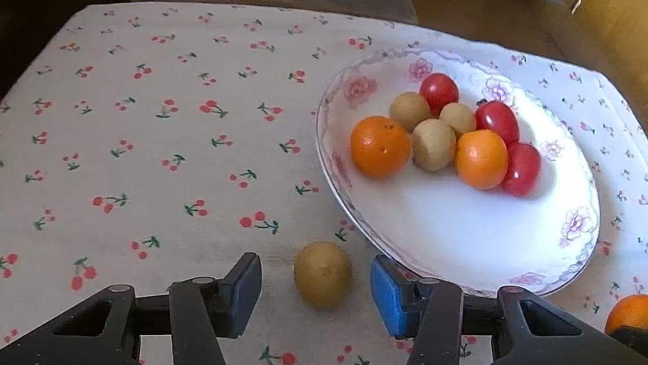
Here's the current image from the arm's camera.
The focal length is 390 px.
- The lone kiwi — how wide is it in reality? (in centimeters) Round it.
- 3 cm
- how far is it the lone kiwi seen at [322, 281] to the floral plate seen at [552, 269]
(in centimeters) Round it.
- 13 cm
